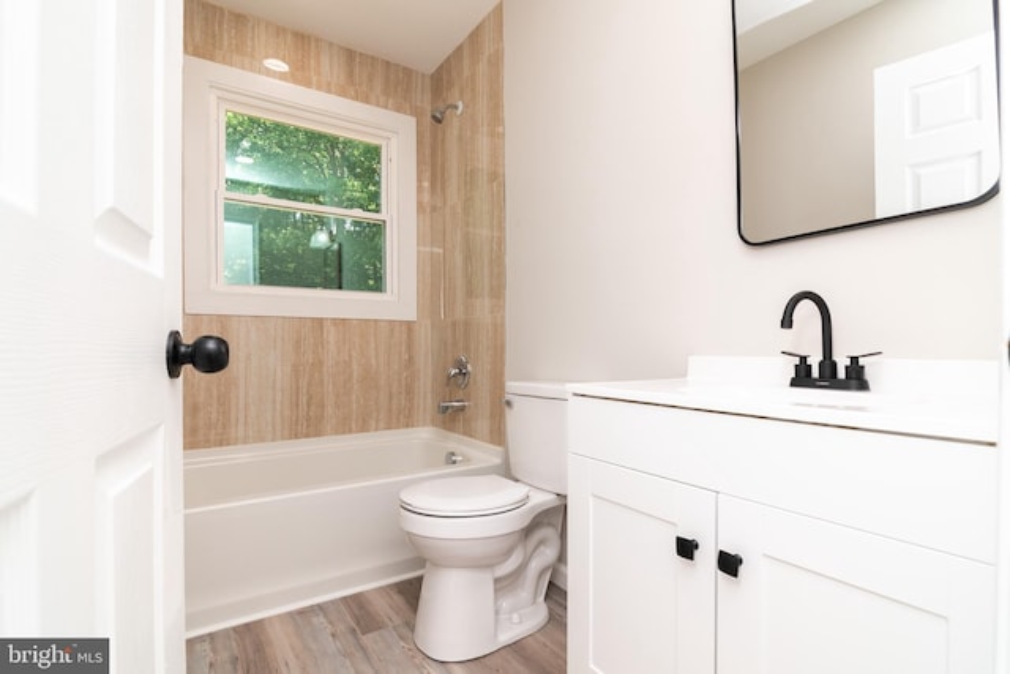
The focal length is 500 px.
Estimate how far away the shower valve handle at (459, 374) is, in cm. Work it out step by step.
Edges: (460, 355), (460, 388)
Real span: about 17.4 cm
Span in pixels = 388 - 355 = 33 px
Distance = focal length * real span / span in pixels = 500 * 17.4 / 33 = 263.6 cm
